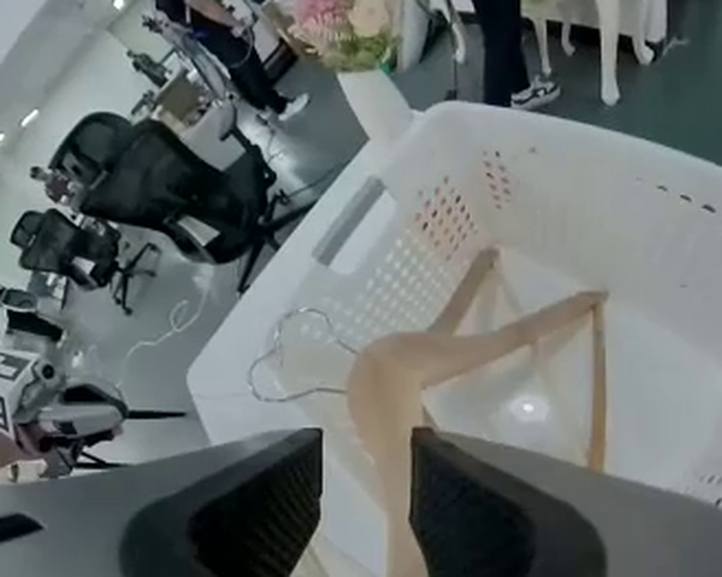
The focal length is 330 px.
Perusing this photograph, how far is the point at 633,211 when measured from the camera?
192mm

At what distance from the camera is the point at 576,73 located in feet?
4.236

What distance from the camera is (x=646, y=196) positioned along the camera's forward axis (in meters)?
0.172

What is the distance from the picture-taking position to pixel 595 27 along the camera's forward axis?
116.6cm

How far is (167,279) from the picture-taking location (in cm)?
244.1

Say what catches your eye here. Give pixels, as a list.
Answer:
- wooden hanger (420, 363)

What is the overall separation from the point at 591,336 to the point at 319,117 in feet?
8.057

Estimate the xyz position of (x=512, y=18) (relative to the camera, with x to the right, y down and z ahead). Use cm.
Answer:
(58.2, -103.1, 97.5)

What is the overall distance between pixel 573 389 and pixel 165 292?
2710 millimetres

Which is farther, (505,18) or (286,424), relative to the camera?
(505,18)

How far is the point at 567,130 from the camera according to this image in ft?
0.597

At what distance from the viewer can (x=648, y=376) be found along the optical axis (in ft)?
0.848

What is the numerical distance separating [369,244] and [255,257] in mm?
1648

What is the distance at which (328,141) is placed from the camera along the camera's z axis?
2.087 m

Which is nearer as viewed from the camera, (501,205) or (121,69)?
(501,205)

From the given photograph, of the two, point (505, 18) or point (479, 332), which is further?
point (505, 18)

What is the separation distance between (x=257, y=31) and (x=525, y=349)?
150.18 inches

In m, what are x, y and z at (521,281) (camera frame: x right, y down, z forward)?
(0.187, -0.006, 0.363)
